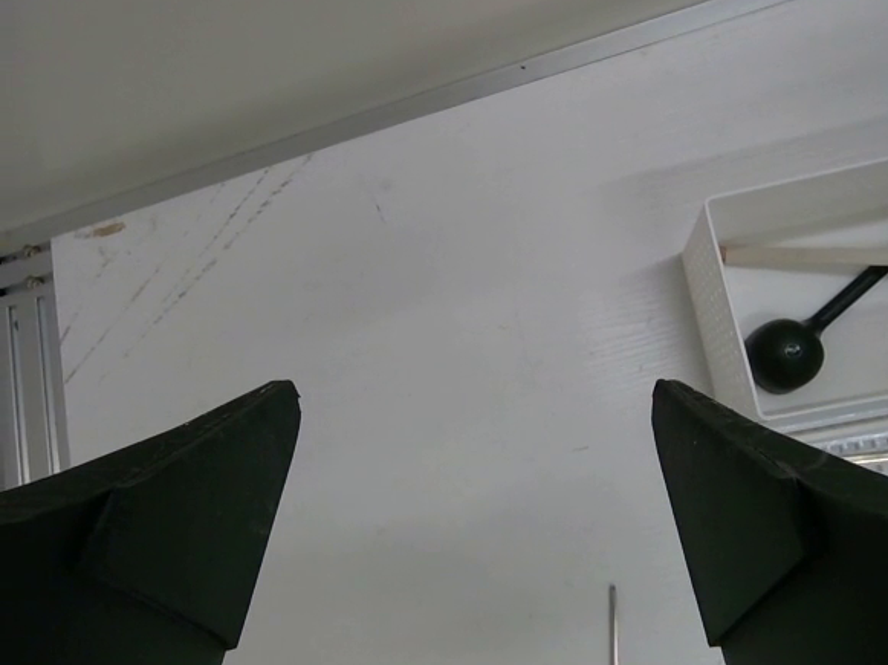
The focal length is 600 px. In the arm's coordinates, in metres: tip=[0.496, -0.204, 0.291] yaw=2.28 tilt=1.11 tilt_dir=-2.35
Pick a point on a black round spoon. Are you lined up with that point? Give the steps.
Black round spoon: at (786, 353)
Spot straight below the gripper: (550, 435)
Offset right in the image ≈ 0.148 m
Offset up in the image ≈ 0.046 m
Image right, in the arm's axes = (cos(yaw), sin(yaw)) = (cos(2.28), sin(2.28)) = (-0.651, 0.759)
Image up, in the arm's axes = (-sin(yaw), cos(yaw)) = (-0.759, -0.651)
Move = offset right × image right + offset up × image up = 0.148 × (-0.651, 0.759) + 0.046 × (-0.759, -0.651) = (-0.131, 0.082) m
New position = tip + move = (0.496, -0.204) + (-0.131, 0.082) = (0.365, -0.122) m
Distance to move = √((-0.131)² + 0.082²) = 0.155 m
Lined up (within 0.02 m)? 0.155 ≥ 0.02, so no
